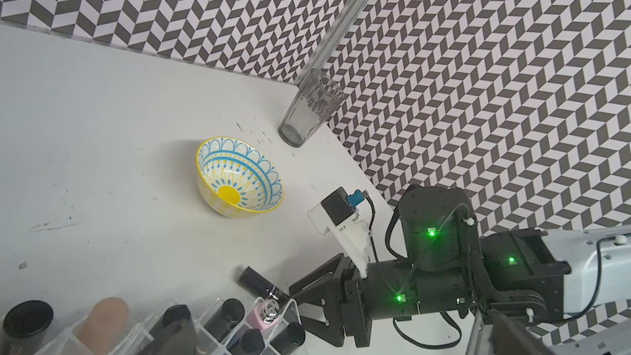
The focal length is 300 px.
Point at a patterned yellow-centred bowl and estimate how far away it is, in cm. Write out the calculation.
Position in the image: (242, 184)
Edge pixels: (235, 138), (244, 217)
Size in pixels = √((244 - 235)² + (217 - 138)²) = 80 px
Real size ≈ 11.4 cm
Depth = focal length · real size / size in pixels = 300 · 11.4 / 80 = 42.8 cm
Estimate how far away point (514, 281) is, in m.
0.28
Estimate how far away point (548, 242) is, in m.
0.29
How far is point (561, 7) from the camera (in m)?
0.59
